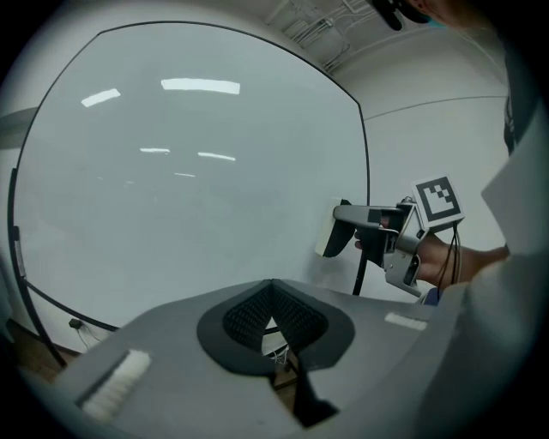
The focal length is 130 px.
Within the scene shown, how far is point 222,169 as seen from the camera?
20.7 centimetres

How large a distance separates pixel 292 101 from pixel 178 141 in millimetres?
287

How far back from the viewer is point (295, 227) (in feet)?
0.913

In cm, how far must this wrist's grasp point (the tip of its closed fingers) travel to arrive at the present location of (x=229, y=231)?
13.9

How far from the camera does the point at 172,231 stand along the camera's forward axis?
175 millimetres

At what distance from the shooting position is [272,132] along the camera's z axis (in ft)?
0.809

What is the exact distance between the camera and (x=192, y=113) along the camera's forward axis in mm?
174

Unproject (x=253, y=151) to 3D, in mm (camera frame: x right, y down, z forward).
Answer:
(-38, -127, 230)

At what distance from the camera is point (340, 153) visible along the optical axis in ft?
1.148

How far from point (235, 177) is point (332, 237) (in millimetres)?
202

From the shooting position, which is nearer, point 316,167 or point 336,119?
point 316,167

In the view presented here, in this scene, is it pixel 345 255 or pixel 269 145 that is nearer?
pixel 269 145

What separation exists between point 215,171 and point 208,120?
103 millimetres

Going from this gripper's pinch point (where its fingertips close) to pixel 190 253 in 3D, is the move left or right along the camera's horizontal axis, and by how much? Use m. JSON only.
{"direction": "left", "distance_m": 0.143}

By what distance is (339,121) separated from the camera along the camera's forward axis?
1.156 ft

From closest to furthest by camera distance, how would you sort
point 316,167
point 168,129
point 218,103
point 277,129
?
point 168,129 < point 218,103 < point 277,129 < point 316,167

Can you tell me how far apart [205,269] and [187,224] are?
0.083 meters

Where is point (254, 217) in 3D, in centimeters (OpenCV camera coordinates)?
(-3.5, -0.1, 23.6)

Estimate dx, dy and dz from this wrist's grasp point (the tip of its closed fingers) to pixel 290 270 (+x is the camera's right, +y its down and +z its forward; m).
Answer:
(0.030, 0.065, 0.167)

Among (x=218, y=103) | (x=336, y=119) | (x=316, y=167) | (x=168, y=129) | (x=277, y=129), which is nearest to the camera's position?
(x=168, y=129)

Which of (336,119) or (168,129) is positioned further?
(336,119)

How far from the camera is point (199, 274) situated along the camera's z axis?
194mm

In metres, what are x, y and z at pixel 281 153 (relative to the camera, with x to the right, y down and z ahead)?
(0.018, -0.138, 0.258)

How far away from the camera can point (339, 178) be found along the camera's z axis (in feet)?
1.129

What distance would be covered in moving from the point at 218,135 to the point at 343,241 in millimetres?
303

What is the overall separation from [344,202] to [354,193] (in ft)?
0.768

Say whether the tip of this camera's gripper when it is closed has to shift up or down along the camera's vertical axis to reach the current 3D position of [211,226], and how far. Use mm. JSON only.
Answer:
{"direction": "up", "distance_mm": 38}
